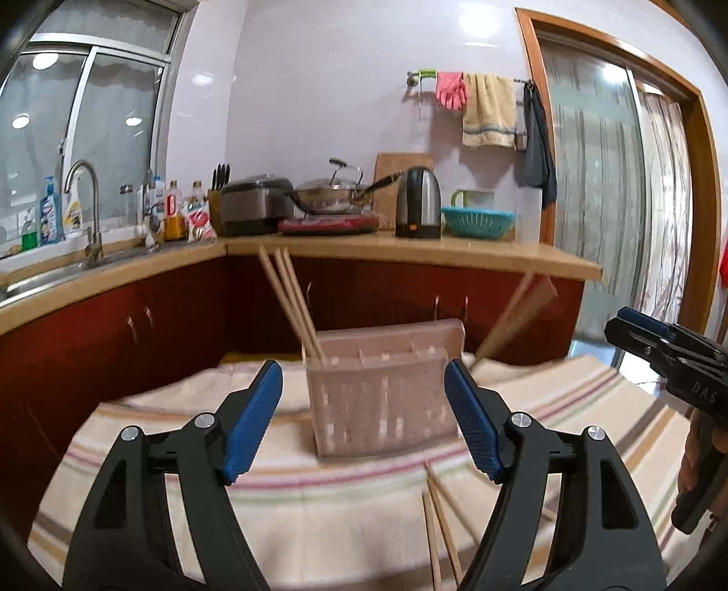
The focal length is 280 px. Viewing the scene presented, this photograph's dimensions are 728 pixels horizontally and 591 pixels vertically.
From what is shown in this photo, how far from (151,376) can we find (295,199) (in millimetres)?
746

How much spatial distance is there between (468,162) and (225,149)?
4.468 feet

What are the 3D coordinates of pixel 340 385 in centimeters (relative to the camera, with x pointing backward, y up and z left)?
(-24.6, -8.4, 2.2)

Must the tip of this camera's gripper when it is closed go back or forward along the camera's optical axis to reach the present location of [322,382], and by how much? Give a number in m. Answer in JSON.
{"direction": "forward", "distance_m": 0.112}

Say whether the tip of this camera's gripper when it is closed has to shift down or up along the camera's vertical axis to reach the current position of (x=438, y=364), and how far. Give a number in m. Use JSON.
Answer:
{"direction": "down", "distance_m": 0.035}

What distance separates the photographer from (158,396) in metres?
0.37

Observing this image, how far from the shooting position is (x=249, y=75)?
1.21 meters

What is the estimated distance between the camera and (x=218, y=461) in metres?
0.06

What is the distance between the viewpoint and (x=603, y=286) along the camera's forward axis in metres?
1.14

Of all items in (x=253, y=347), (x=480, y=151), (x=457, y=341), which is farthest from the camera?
(x=480, y=151)

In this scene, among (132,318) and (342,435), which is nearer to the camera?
(342,435)

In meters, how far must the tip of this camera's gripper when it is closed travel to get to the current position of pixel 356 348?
0.17

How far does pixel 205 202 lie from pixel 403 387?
1168mm

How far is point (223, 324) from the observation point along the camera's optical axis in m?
0.86

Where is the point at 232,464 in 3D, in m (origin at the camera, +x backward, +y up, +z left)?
(-0.063, -0.049, 0.038)

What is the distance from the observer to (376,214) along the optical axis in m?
1.06

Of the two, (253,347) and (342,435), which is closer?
(342,435)

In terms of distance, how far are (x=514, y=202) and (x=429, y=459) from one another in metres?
1.11

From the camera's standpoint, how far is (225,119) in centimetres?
131.1

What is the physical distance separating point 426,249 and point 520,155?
786 mm

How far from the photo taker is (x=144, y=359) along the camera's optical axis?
1.788ft

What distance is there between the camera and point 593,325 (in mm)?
1218

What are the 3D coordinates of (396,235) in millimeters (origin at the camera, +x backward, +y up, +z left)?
(-889, 188, -102)

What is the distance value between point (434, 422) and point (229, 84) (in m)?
1.97

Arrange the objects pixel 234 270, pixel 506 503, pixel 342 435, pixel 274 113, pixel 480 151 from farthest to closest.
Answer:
pixel 274 113
pixel 480 151
pixel 234 270
pixel 342 435
pixel 506 503

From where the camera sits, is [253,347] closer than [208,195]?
Yes

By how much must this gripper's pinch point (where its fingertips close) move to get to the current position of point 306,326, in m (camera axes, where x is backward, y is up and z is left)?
(-0.152, 0.001, 0.059)
